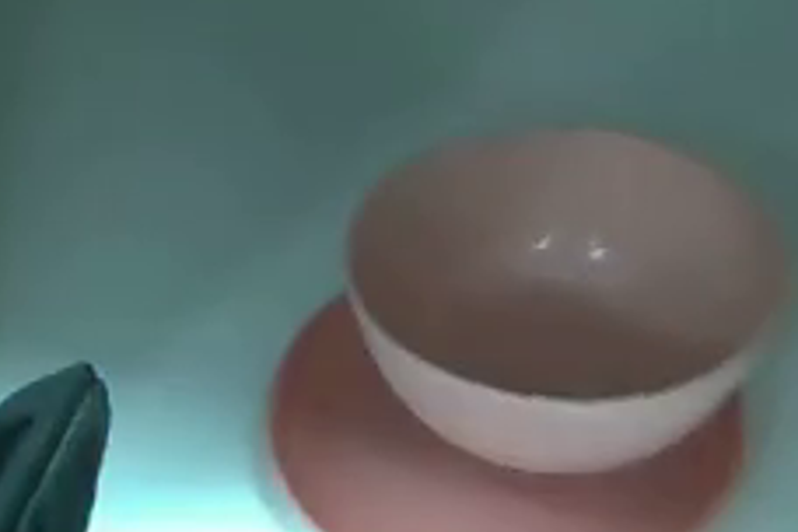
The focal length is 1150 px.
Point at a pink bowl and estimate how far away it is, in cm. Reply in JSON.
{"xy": [565, 253], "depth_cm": 42.5}
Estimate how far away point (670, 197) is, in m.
0.41
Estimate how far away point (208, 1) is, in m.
0.60
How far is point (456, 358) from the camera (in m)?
0.42
